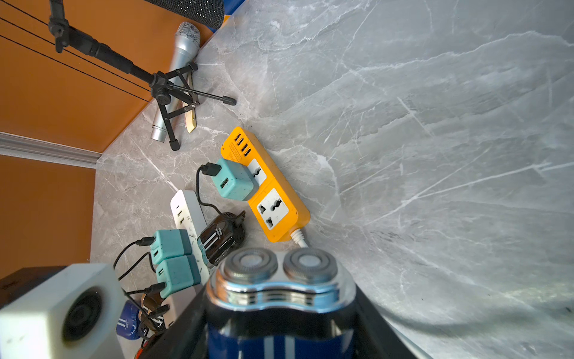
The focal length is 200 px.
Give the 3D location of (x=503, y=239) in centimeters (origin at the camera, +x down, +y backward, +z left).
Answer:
(4.6, -15.5, -17.3)

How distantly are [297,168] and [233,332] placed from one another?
0.688ft

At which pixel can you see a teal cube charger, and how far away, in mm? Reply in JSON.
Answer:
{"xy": [230, 181], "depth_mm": 214}

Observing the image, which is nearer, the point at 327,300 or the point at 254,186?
the point at 327,300

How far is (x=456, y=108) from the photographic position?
18.4 centimetres

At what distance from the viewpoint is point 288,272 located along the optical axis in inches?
2.74

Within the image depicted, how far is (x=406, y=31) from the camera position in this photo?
0.22 meters

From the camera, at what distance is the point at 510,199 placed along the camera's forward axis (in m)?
0.16

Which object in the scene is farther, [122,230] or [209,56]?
[122,230]

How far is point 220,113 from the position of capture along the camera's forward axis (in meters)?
0.36

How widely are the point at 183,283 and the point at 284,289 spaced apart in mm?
259

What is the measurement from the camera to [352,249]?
0.21 metres

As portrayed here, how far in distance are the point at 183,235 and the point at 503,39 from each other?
1.379 ft

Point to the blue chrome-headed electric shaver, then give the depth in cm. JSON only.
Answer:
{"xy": [280, 272], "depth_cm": 7.0}

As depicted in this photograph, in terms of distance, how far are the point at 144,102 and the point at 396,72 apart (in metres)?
0.63

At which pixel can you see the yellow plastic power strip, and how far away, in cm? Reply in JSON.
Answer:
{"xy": [272, 202], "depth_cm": 23.7}

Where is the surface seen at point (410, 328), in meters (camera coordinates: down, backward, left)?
(0.126, -0.176, -0.114)

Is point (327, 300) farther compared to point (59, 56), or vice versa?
point (59, 56)

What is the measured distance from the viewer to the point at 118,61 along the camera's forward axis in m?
0.28

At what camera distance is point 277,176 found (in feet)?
0.82
